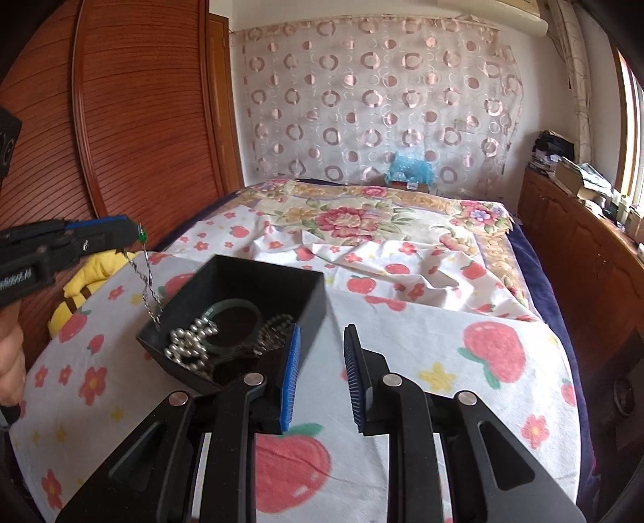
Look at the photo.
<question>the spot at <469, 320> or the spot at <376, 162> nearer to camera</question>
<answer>the spot at <469, 320></answer>
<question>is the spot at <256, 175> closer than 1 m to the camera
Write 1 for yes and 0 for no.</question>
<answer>0</answer>
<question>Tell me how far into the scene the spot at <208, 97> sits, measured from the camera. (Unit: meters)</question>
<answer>~0.94 m</answer>
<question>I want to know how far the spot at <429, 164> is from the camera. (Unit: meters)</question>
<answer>~1.66 m</answer>
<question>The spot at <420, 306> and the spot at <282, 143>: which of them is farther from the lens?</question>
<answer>the spot at <282, 143></answer>
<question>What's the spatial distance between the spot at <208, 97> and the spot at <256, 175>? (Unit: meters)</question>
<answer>~1.23 m</answer>
